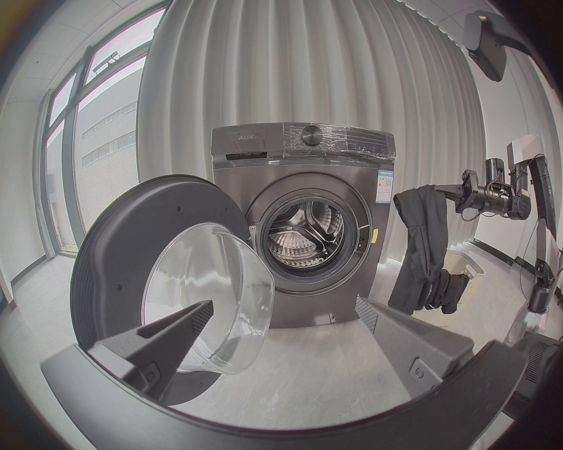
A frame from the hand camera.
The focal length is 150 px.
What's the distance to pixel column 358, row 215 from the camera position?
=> I'd estimate 0.477 metres.
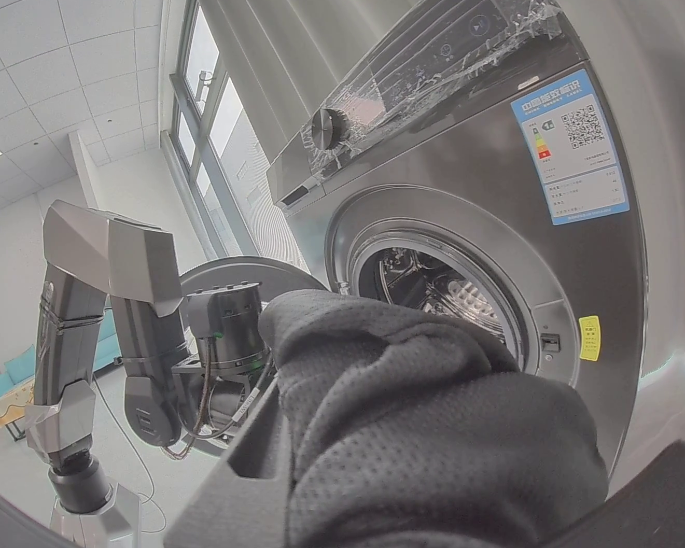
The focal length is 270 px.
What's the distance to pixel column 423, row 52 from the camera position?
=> I'd estimate 0.195 metres.
